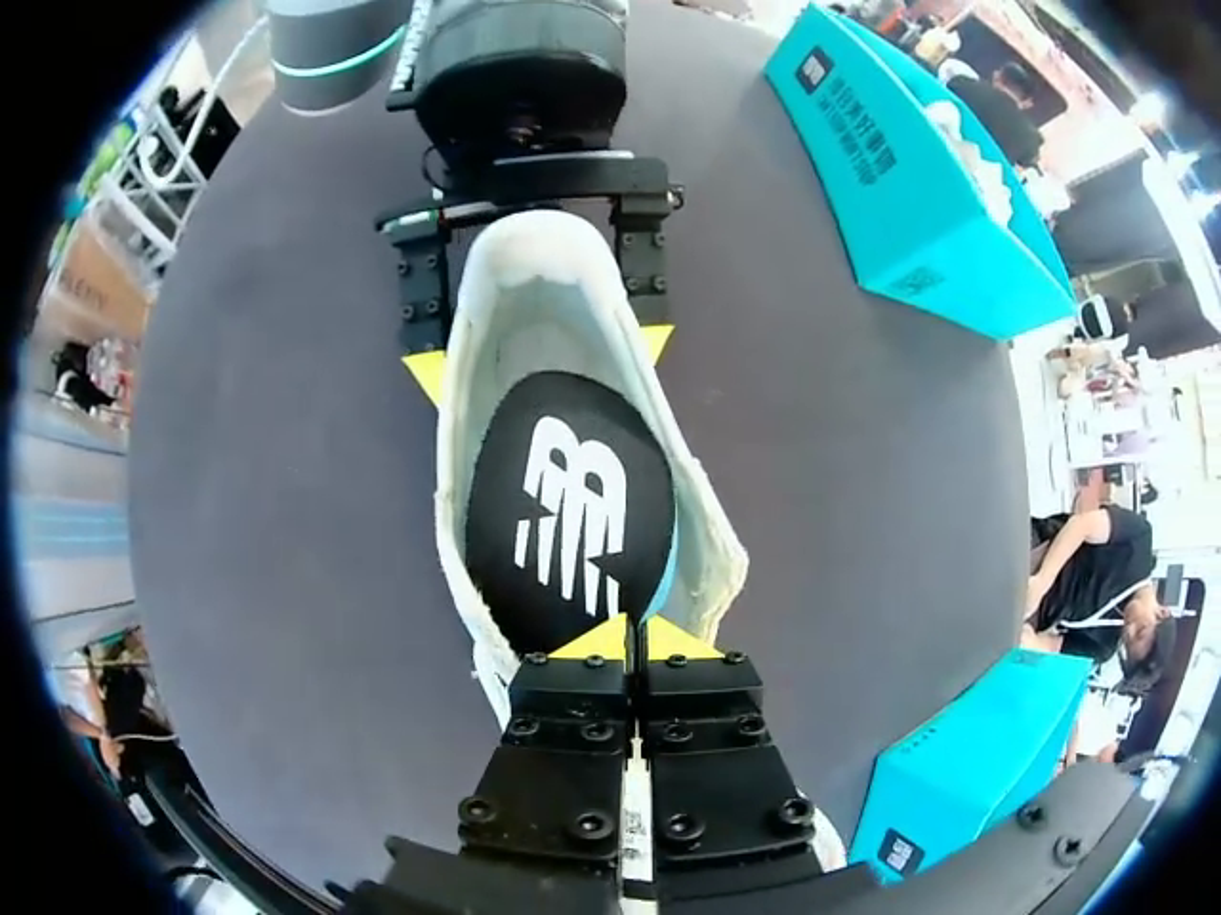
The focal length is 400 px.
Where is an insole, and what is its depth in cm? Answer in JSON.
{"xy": [569, 509], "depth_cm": 11.9}
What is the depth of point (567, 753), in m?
0.060
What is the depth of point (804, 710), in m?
0.230
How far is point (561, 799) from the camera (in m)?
0.048
